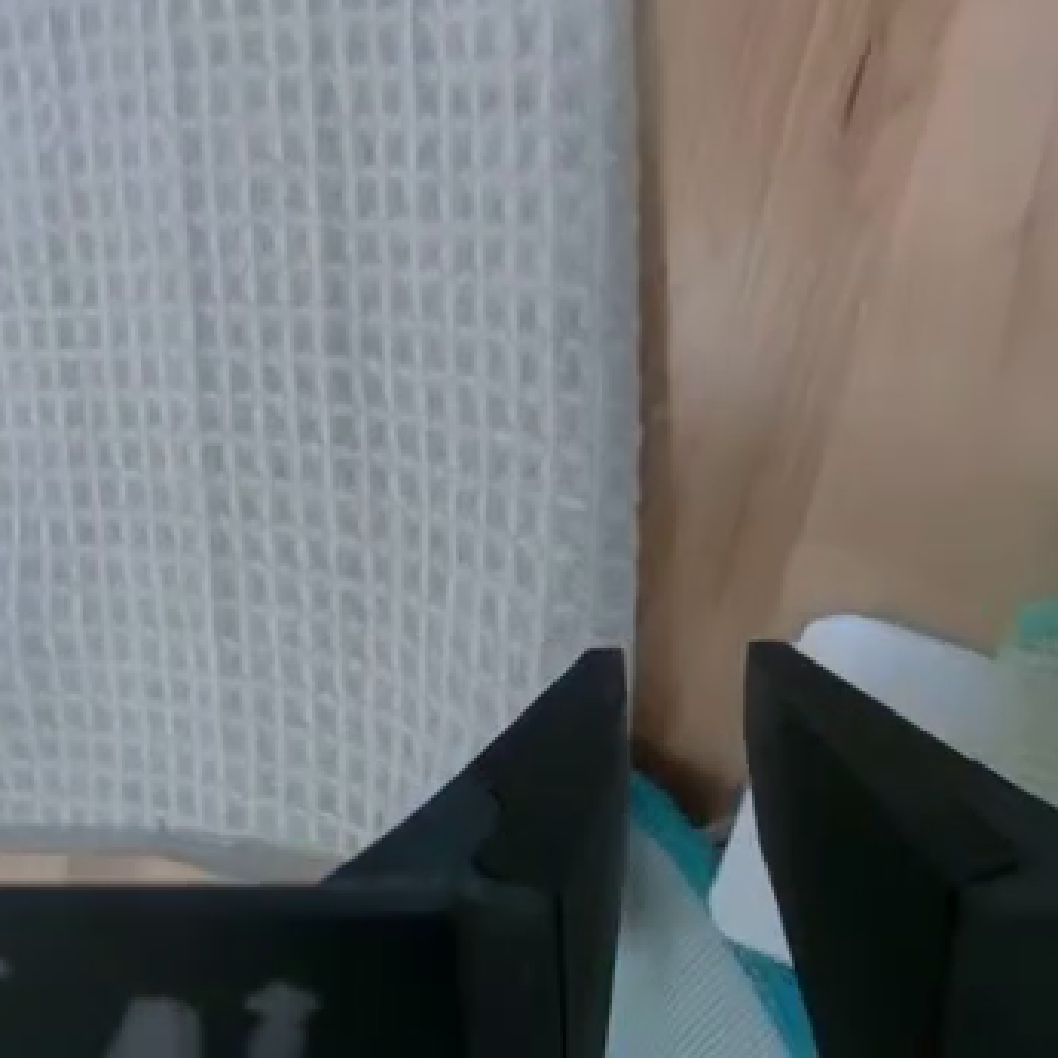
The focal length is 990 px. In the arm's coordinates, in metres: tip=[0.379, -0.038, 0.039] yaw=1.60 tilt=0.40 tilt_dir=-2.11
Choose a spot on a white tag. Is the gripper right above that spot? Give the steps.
White tag: at (885, 668)
Going straight down, the gripper lands at: (757, 600)
Offset right in the picture: about 0.020 m
Offset up in the picture: about -0.009 m
Picture right, in the arm's axes = (cos(yaw), sin(yaw)) = (cos(1.60), sin(1.60)) = (-0.029, 1.000)
Picture up, in the arm's axes = (-sin(yaw), cos(yaw)) = (-1.000, -0.029)
Move = offset right * picture right + offset up * picture up = 0.020 * (-0.029, 1.000) + (-0.009) * (-1.000, -0.029) = (0.008, 0.020) m
Goal = tip + move = (0.379, -0.038) + (0.008, 0.020) = (0.387, -0.018) m
Length of the move = sqrt(0.008^2 + 0.020^2) = 0.022 m
Lined up (within 0.02 m)? 0.022 >= 0.02, so no
